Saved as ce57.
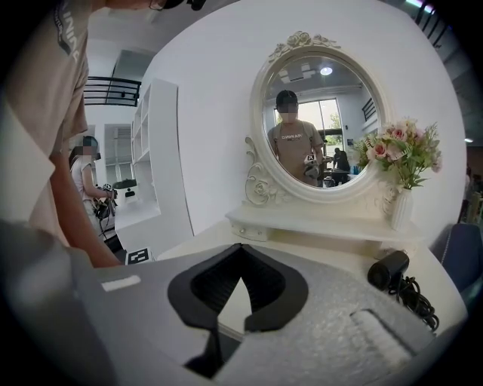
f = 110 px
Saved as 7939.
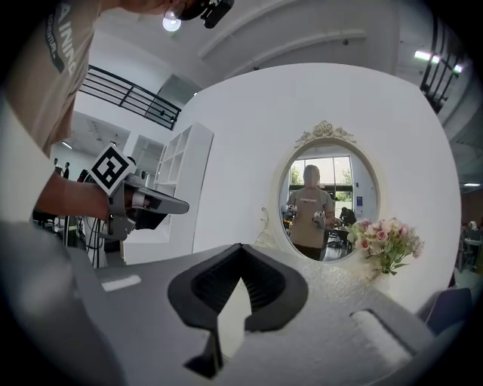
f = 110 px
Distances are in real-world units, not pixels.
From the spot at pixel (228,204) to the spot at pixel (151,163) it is 437.1 cm.
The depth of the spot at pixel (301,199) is 50.3 cm.
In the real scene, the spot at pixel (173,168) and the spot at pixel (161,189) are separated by 44.5 cm, point to point.
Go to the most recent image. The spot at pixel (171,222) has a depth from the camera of 83.3 cm.
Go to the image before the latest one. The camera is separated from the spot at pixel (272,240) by 41.2 cm.
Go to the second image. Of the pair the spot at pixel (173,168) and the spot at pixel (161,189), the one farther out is the spot at pixel (161,189).
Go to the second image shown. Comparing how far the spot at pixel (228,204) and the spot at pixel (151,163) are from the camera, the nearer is the spot at pixel (228,204).
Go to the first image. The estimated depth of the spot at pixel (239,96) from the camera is 45.4 cm.
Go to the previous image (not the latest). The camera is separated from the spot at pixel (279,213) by 43.6 cm.
